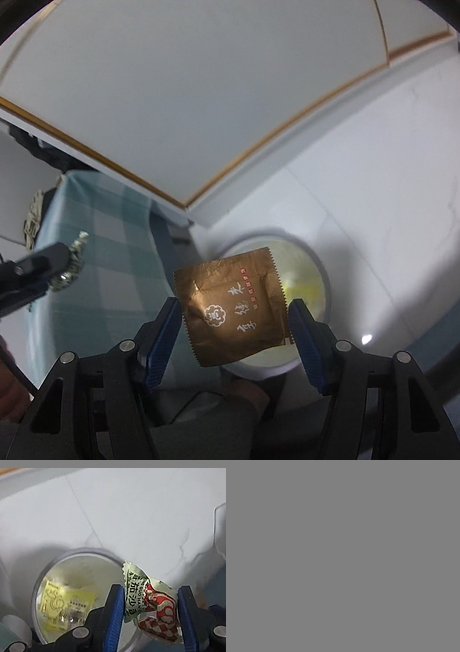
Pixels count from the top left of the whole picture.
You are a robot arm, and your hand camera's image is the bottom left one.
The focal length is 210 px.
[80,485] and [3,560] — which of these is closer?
[3,560]

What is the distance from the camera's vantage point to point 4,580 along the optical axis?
0.485 m

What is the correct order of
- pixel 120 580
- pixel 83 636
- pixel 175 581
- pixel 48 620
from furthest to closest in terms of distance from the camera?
pixel 175 581 > pixel 48 620 > pixel 120 580 > pixel 83 636

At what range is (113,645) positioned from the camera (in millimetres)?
84

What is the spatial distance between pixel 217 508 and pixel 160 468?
0.344 m

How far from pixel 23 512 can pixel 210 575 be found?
0.689 meters

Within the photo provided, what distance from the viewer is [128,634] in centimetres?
37.1

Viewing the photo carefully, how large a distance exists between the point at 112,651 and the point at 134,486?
2.259ft

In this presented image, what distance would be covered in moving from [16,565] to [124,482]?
0.436 meters

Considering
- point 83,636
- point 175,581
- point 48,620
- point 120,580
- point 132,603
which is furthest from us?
point 175,581

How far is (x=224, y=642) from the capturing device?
0.065 m

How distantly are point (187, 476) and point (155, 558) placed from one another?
432mm

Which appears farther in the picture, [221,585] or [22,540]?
[221,585]

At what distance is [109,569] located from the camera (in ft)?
1.328

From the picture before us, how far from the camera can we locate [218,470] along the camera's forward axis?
37.87 inches

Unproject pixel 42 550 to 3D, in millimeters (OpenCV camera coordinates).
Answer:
(-185, -22, 540)

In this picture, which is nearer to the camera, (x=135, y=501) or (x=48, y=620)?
(x=48, y=620)

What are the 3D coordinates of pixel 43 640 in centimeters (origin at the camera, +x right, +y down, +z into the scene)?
(-10.6, 11.9, 29.0)

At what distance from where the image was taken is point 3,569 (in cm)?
48.9

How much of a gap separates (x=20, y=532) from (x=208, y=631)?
53.8cm

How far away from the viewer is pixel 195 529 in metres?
0.786

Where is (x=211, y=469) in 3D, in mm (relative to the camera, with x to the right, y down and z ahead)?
(492, -458, 935)

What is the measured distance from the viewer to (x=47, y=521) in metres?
0.559
